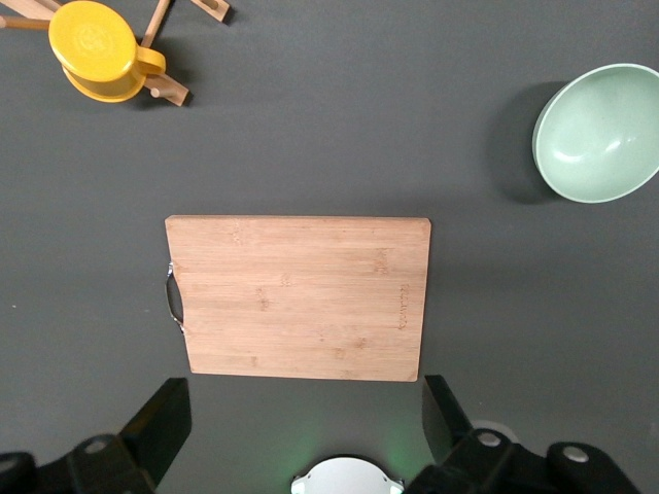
left or right: which way does the wooden cutting board at (289, 295) go to reach the green bowl at (595, 134)?

Right

Is the wooden cutting board at (289, 295) too big across to fit between gripper fingers set to 20 cm? Return a boolean.

True

As seen in the frame, should the green bowl at (595, 134) be carried up or down to reach the wooden cutting board at (289, 295)?

Down

